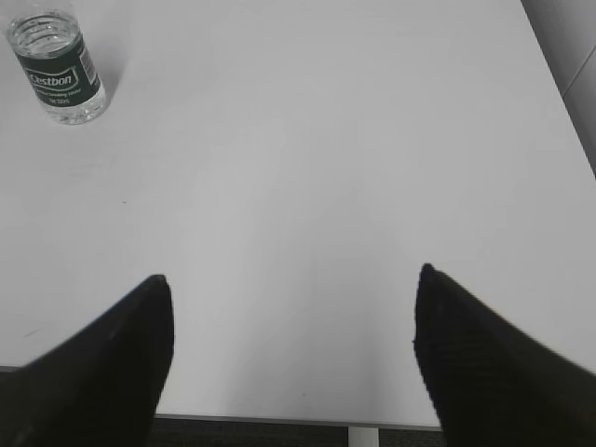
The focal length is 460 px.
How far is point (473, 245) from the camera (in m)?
0.395
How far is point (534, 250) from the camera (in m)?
0.397
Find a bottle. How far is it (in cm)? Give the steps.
Location: (44, 36)
Endpoints: (23, 69), (85, 45)
Span in pixels = √((85 - 23)² + (69 - 45)²) = 66 px
Physical span ≈ 5.4 cm
Depth = focal length · physical span / span in pixels = 460 · 5.4 / 66 = 37.6 cm
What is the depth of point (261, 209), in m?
0.398
